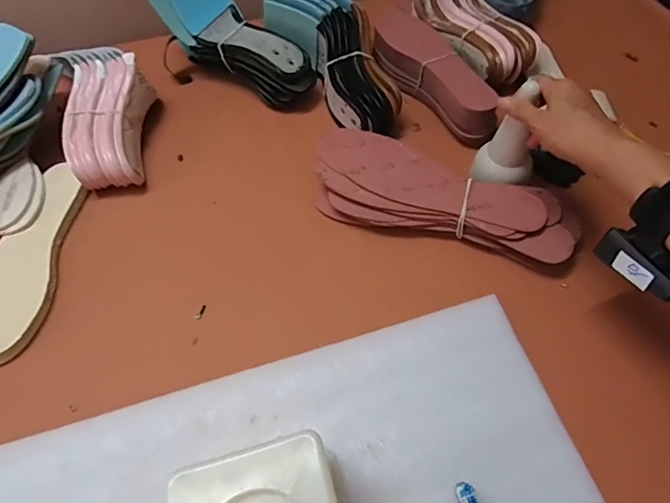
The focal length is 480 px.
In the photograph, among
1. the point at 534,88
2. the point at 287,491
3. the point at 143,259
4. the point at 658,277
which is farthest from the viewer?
the point at 143,259

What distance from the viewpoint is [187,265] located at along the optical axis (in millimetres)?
510

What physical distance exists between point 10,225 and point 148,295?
177mm

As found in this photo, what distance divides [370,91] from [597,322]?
361 mm

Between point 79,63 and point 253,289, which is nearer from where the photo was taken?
point 253,289

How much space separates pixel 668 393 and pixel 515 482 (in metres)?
0.174

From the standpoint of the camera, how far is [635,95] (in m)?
0.661

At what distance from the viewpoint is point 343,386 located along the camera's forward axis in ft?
1.420

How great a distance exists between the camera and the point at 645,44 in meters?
0.654

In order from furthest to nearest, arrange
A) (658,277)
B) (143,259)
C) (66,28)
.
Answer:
(66,28) > (143,259) > (658,277)

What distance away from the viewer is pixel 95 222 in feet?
1.796

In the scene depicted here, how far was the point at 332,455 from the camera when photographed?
1.330 ft

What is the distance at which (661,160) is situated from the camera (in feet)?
1.151

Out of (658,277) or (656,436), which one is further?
(656,436)

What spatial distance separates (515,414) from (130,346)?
0.362 m

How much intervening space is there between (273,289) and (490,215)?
241 millimetres

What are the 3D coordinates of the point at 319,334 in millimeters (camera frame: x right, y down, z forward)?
(-14, 80, 470)

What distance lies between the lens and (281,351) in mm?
459

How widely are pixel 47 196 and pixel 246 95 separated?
10.74 inches

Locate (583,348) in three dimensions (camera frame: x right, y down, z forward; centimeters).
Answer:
(24.6, 9.5, 46.6)

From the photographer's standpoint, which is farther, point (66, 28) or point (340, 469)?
point (66, 28)

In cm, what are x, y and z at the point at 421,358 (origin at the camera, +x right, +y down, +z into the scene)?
(8.1, 9.8, 44.3)

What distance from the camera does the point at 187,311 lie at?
0.486 meters
